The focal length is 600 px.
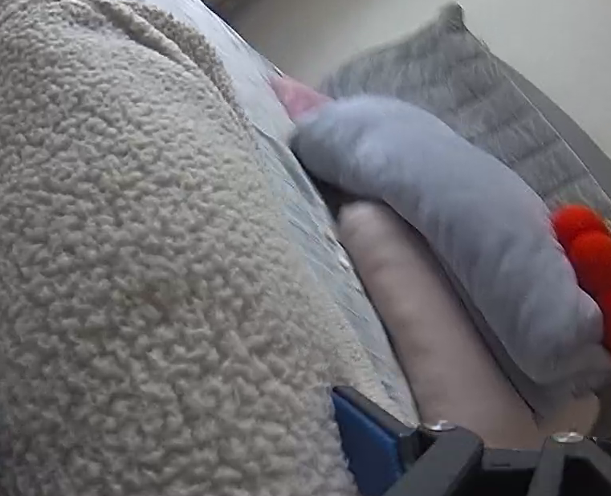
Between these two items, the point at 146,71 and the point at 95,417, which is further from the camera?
the point at 146,71

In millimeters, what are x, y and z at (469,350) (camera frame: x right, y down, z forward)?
(267, 159, 924)

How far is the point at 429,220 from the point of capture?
3.320ft

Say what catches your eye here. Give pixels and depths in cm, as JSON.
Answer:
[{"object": "thick cream fleece garment", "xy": [115, 215], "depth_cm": 13.7}, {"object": "pink pillow", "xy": [419, 326], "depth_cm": 96.8}, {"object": "grey pillow", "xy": [539, 102], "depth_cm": 165.0}, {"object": "grey plush toy", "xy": [458, 215], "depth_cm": 97.8}]

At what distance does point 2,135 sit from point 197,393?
9.8 centimetres

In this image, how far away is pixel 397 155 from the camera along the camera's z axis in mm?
1118

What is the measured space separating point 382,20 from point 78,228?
222.3 centimetres

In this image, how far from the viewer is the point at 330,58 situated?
7.276 feet

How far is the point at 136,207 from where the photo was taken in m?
0.140

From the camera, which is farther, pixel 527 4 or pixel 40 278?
pixel 527 4

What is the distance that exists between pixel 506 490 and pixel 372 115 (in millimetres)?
1216

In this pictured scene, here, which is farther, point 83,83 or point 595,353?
point 595,353

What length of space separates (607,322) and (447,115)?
2.980ft

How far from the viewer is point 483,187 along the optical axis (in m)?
1.042

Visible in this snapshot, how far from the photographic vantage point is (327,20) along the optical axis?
231.4 centimetres

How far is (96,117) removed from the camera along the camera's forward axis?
0.511ft

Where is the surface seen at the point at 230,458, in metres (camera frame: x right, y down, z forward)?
(-0.014, 0.042, 0.113)

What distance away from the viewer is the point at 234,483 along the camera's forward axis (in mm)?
111
